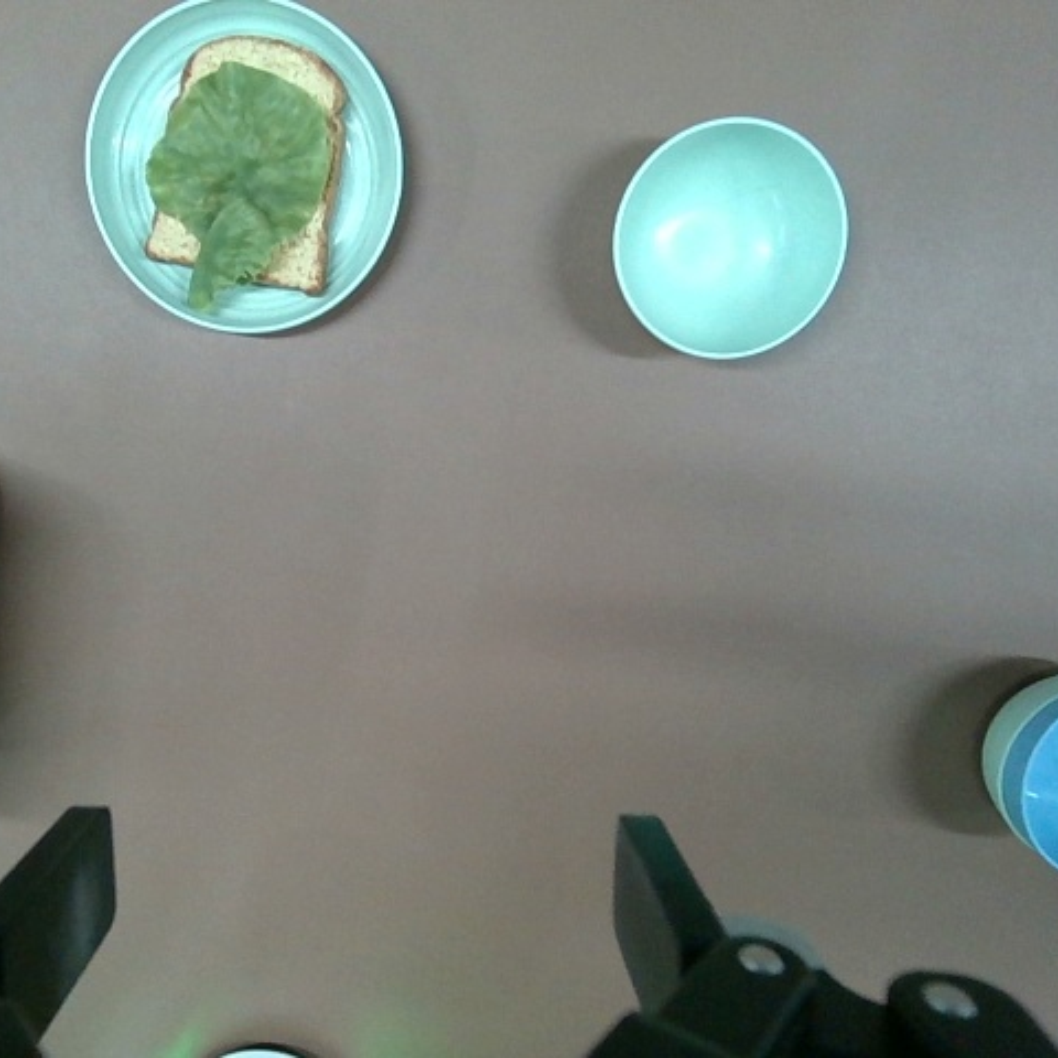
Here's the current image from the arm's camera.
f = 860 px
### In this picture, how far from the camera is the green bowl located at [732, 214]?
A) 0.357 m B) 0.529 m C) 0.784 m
B

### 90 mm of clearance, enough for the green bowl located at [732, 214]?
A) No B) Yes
A

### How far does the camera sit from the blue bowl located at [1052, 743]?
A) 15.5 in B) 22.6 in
B

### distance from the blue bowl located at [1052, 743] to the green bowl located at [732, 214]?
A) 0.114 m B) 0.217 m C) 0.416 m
C

